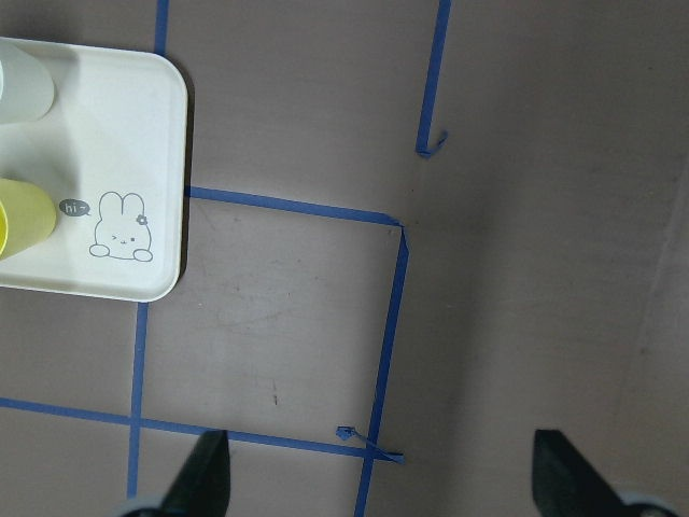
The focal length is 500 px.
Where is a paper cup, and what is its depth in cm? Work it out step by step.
Position in the image: (27, 209)
Opposite edges: (27, 183), (27, 247)
Apparent size = 247 − 183 = 64 px
Physical size ≈ 5.8 cm
Distance = focal length × physical size / apparent size = 500 × 5.8 / 64 = 45.3 cm
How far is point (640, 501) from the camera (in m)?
0.518
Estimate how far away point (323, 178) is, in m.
0.457
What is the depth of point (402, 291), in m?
0.477
